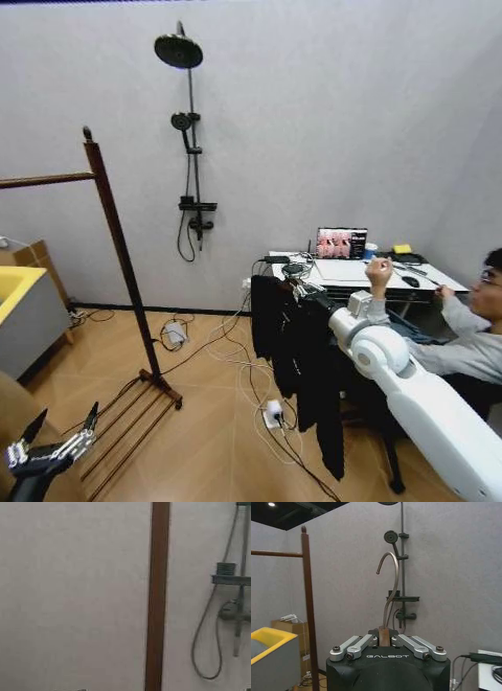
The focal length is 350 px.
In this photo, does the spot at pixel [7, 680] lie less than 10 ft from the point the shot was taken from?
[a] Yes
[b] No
[a] Yes
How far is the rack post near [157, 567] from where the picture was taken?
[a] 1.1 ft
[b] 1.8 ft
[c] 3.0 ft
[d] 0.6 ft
[c] 3.0 ft
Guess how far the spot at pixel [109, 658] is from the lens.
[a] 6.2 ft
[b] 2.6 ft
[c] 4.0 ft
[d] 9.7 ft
[a] 6.2 ft
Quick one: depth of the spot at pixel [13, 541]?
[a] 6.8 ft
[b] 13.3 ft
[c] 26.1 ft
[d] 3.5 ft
[a] 6.8 ft
